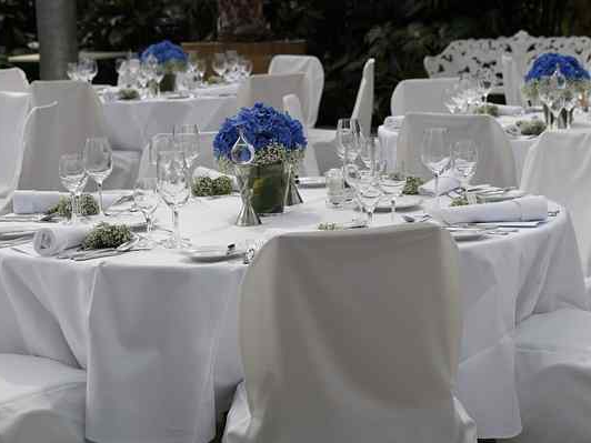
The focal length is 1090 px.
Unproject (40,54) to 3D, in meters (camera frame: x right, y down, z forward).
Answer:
(-2.70, -1.76, 11.52)

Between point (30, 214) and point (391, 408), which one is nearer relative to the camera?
point (391, 408)

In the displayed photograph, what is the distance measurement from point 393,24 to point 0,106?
6.70m

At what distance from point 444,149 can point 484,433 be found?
2.87 ft

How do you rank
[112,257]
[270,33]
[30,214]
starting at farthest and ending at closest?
[270,33]
[30,214]
[112,257]

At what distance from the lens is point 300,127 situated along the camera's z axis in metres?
3.44

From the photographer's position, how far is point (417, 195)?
3614 mm

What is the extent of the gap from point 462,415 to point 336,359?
34cm

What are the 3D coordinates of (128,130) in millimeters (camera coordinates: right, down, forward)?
(-1049, -572, 6828)

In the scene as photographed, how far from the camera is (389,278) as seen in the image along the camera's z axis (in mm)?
2409

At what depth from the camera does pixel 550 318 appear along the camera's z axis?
10.7 ft

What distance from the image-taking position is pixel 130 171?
6.83m

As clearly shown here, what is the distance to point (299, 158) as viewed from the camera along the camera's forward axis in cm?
341

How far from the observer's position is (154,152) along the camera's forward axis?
3.14 m

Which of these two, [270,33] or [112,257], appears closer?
[112,257]

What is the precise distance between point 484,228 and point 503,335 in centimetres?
30

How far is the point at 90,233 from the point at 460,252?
1.00 metres

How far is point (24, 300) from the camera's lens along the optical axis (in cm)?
301

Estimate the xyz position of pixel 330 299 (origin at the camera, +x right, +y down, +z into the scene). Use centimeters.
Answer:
(8, 17, 241)

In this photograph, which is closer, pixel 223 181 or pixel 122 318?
pixel 122 318

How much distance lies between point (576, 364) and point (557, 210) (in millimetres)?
512

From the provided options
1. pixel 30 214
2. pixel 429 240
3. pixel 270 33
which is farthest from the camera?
pixel 270 33

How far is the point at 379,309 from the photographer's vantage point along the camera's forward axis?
7.99ft
